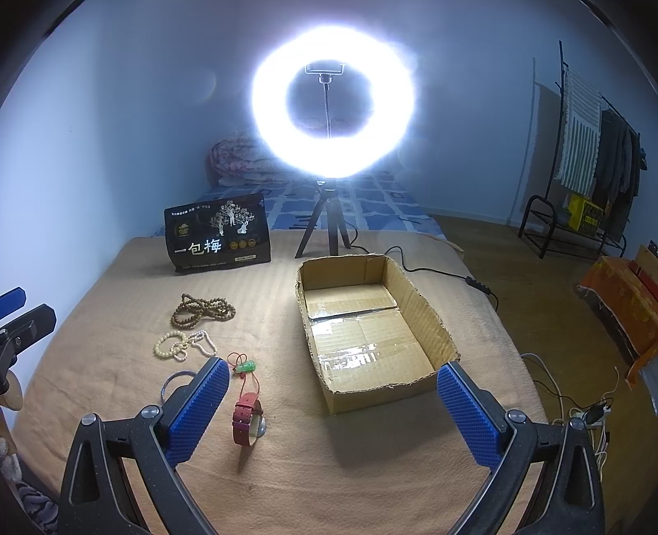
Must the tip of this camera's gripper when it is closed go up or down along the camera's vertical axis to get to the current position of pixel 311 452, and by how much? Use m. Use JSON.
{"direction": "down", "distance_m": 0.151}

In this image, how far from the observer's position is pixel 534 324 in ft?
2.83

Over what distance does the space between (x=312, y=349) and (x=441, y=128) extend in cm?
180.0

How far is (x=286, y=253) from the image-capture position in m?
0.59

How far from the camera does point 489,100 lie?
1.18 m

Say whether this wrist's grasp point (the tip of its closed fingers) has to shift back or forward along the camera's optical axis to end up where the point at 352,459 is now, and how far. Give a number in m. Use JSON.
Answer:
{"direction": "forward", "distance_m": 0.105}

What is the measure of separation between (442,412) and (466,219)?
6.288ft

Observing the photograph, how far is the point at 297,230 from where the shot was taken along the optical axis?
2.213 feet

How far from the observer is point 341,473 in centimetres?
22.1

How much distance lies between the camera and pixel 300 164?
425 mm

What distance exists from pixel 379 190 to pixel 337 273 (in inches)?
31.55

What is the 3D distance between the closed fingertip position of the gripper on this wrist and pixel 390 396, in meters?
0.18

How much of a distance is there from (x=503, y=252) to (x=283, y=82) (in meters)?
1.60

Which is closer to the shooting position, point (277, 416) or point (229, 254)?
point (277, 416)

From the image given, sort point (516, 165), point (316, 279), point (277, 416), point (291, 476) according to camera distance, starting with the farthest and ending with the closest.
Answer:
point (516, 165) → point (316, 279) → point (277, 416) → point (291, 476)

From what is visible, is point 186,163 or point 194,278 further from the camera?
point 186,163

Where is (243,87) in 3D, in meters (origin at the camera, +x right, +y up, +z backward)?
(-0.538, 1.222, -1.134)

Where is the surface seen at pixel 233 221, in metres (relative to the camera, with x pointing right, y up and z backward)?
(-0.208, 0.137, -0.501)

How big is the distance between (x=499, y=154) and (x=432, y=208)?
74.4 centimetres

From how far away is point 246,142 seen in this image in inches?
40.21

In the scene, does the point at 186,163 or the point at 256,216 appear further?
the point at 186,163

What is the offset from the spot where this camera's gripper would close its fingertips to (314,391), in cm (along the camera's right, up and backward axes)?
(-2.2, -10.0, -17.6)

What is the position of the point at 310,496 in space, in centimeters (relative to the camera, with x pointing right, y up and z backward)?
(-2.1, -22.1, -19.8)

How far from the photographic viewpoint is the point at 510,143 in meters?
1.35

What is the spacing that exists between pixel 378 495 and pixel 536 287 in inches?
56.11

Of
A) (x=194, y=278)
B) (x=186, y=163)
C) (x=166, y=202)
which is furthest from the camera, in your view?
(x=186, y=163)

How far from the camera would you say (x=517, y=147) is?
1.36m
